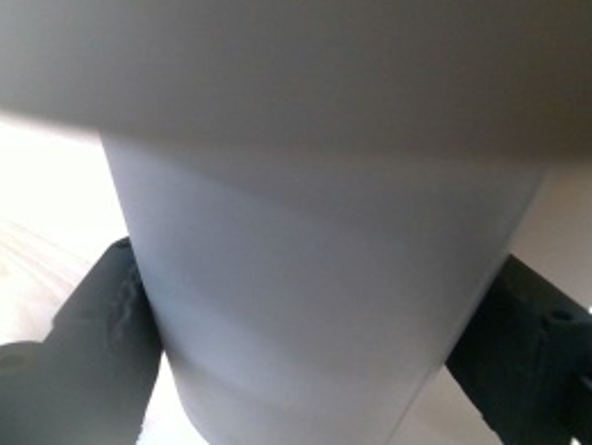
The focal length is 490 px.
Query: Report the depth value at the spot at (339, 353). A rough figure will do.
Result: 6 cm
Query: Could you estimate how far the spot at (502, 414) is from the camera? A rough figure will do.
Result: 8 cm
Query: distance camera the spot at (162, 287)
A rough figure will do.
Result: 7 cm
